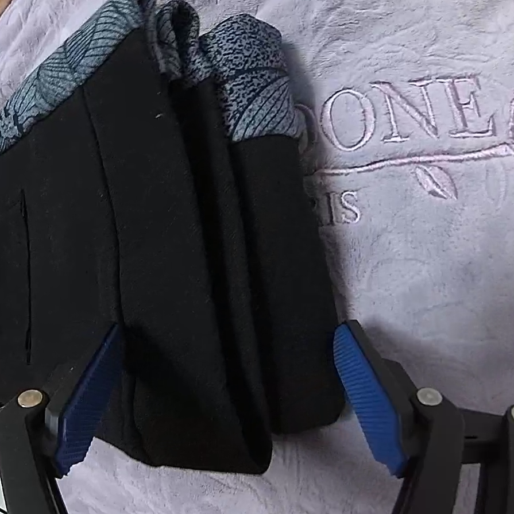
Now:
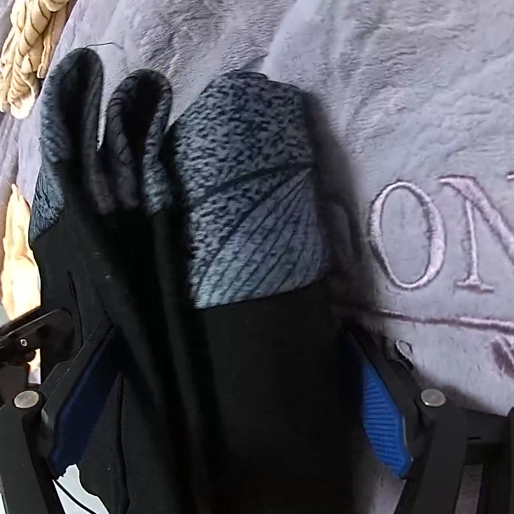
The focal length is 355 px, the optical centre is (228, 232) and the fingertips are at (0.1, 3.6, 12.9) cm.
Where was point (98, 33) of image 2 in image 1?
out of view
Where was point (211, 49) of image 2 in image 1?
[208, 11]
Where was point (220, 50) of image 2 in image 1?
[216, 12]
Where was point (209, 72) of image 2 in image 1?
[210, 22]
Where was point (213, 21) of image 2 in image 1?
out of view
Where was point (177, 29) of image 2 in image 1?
out of view
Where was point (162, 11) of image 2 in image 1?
out of view
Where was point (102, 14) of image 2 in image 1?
out of view
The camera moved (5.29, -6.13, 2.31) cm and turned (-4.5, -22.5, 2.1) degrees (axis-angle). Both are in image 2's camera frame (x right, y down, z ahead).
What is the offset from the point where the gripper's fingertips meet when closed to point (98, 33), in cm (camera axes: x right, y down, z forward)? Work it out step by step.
Same point in image 1: out of view, so can't triangulate
Estimated depth ≈ 20.6 cm
Right of the camera ≈ -9.0 cm
Down from the camera ≈ -13.9 cm
Offset = (right, down, depth) - fingertips = (-9.0, -13.9, 20.6) - (0.1, 3.6, 12.9) = (-9.1, -17.5, 7.7) cm
Would the fingertips close on that exact spot? no
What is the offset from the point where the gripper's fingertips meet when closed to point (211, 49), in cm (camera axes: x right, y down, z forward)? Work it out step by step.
Same point in image 1: (208, 11)
Lens distortion: large, but it mostly cancels out here
Corrected for the turn = (208, 11) rotated by (4.5, 22.5, -2.1) degrees = (345, -45)
Parallax in x = 345 - 211 = 134 px
Pixels from centre = 345 - 228 = 117 px
Depth = (focal length × move right - pixels from centre × move ahead) / parallax = (355 × 5.29 - 117 × 2.31) / 134 = (1877.95 - 270.27) / 134 = 1607.68 / 134 = 12.0 cm
Right of the camera ≈ -0.6 cm
Down from the camera ≈ -6.8 cm
Offset = (right, down, depth) - fingertips = (-0.6, -6.8, 12.0) - (0.1, 3.6, 12.9) = (-0.7, -10.4, -0.9) cm
Would the fingertips close on that exact spot? no
